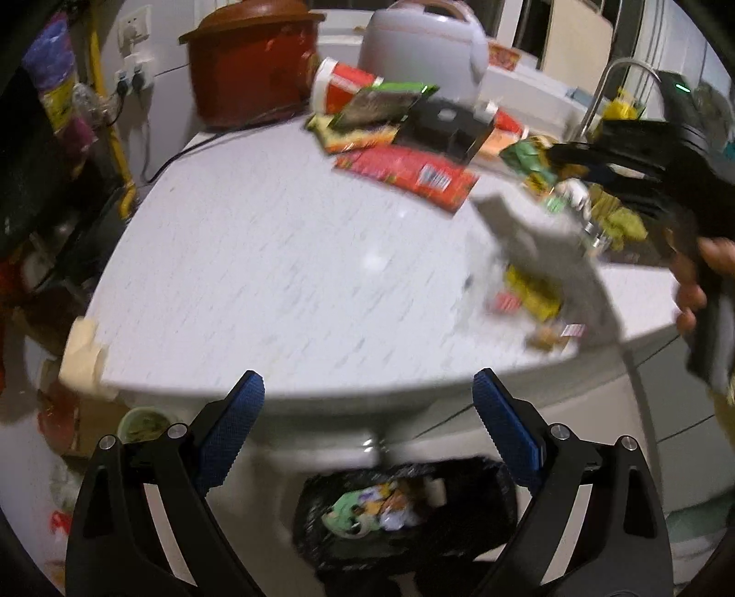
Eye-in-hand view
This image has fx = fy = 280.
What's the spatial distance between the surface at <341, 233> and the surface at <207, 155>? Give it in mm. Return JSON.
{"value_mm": 241}
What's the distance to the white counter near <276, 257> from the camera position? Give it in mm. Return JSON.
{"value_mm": 196}
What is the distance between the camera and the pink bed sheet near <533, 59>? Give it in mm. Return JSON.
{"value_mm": null}
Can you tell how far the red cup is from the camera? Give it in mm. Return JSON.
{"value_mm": 274}
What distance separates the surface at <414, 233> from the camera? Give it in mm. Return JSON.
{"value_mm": 225}
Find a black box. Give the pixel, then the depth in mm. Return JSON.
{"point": [443, 126], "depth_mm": 267}
